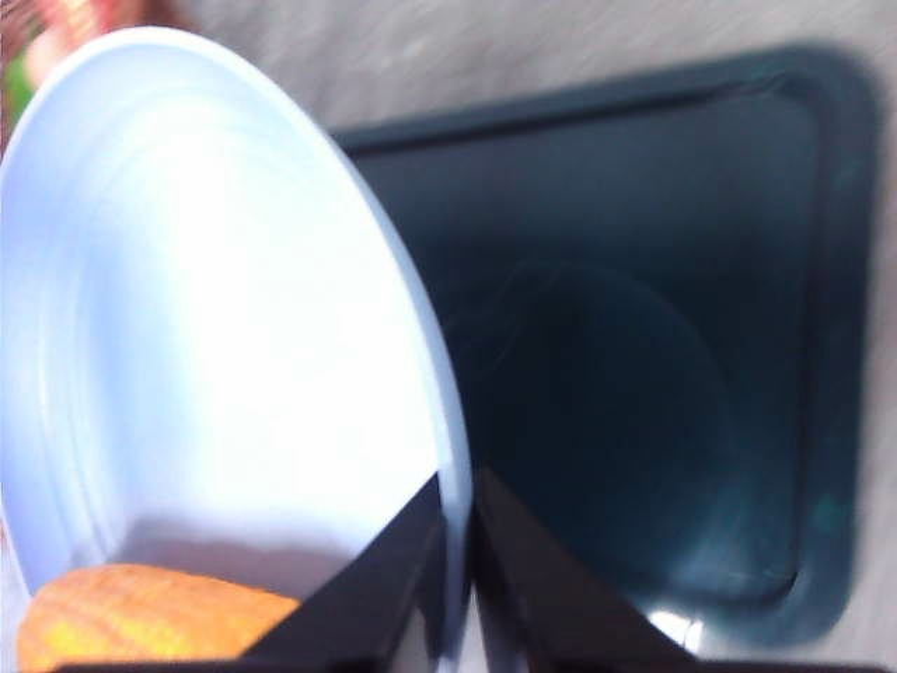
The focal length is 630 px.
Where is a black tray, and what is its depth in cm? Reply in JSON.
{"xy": [637, 248], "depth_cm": 20.1}
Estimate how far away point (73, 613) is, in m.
0.16
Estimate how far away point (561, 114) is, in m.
0.22
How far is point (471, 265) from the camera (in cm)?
23.4
